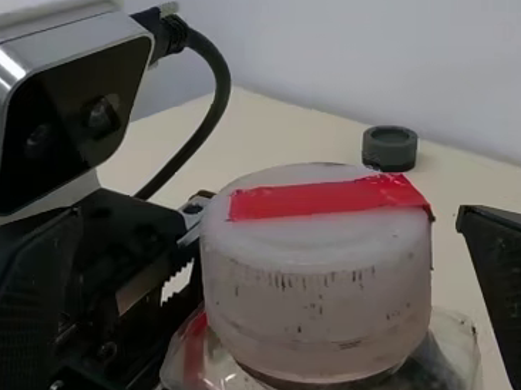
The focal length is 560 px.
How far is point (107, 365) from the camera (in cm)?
12.9
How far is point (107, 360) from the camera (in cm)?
12.8
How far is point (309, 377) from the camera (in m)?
0.090
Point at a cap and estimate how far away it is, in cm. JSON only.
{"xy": [318, 259], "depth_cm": 8.2}
